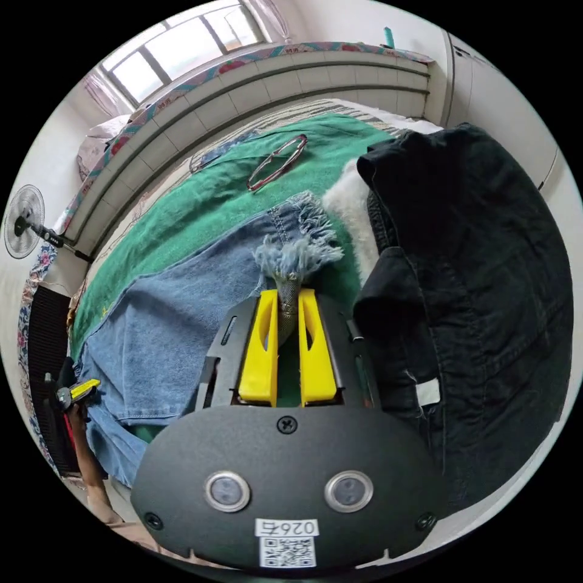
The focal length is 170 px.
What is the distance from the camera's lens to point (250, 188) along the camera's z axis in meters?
0.301

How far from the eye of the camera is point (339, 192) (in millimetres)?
180

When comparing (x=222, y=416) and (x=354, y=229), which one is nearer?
(x=222, y=416)

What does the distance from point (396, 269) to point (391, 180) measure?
9.2 cm

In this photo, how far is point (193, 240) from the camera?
0.300 meters

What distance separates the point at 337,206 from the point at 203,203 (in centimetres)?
31.2

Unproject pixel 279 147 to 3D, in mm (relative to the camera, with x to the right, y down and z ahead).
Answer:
(-31, -332, 301)

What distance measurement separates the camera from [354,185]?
0.574 feet

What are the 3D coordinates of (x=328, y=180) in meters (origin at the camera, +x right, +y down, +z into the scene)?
(0.061, -0.193, 0.249)

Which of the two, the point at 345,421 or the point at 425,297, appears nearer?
the point at 345,421

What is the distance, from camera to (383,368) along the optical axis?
5.89 inches

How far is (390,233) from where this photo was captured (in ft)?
0.497

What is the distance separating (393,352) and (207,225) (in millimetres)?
374

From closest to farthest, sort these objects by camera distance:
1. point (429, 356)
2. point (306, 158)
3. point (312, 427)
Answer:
1. point (312, 427)
2. point (429, 356)
3. point (306, 158)

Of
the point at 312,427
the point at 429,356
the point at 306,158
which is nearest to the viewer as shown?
the point at 312,427

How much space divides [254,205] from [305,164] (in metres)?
0.140

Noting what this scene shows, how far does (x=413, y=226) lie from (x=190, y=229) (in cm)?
39.8

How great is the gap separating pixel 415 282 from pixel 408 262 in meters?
0.021

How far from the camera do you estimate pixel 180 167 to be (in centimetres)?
47.2

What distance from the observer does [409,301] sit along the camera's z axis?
13.9cm

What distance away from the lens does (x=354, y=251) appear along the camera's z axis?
0.658ft

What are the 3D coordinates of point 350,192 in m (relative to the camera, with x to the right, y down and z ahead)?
(0.069, -0.122, 0.175)
